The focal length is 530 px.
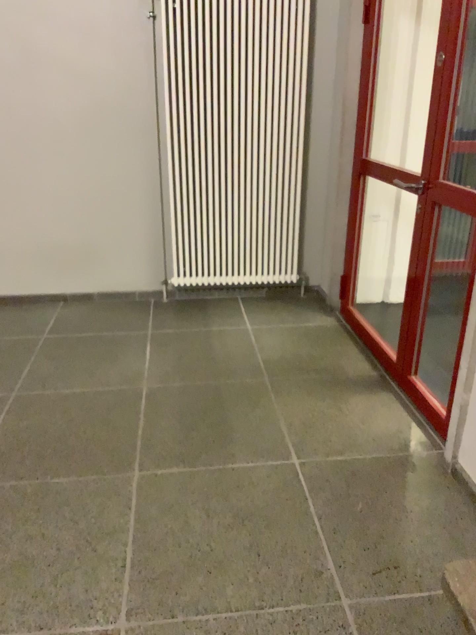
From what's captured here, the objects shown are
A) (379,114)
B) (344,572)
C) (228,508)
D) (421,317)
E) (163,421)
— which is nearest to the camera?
(344,572)

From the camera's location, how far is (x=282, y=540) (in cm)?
187

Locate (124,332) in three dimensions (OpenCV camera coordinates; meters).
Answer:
(-0.75, 0.15, 3.53)

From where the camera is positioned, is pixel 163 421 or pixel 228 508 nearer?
pixel 228 508

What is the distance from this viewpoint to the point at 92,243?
3.94 meters

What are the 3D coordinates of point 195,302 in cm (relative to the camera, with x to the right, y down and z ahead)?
(-31, -6, 400)

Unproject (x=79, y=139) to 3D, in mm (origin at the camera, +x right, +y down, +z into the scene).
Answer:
(-1089, -1185, 3662)

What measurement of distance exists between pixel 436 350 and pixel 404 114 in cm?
157

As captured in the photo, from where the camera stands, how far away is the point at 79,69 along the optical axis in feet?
11.5

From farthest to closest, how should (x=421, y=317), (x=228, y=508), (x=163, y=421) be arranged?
(x=421, y=317), (x=163, y=421), (x=228, y=508)

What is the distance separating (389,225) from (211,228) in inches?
50.6

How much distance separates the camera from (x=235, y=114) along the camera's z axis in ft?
11.8

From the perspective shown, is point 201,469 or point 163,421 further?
point 163,421

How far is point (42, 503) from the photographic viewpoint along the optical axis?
203 cm

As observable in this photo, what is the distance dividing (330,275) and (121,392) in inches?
79.2

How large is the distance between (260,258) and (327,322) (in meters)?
0.73

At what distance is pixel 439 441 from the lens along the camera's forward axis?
7.77ft

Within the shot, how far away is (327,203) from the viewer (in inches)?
157

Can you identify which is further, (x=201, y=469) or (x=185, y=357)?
(x=185, y=357)

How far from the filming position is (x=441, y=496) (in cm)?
208

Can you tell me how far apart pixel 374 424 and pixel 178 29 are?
2701 millimetres

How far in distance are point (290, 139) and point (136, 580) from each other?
2974mm

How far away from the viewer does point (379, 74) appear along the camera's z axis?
11.0 feet
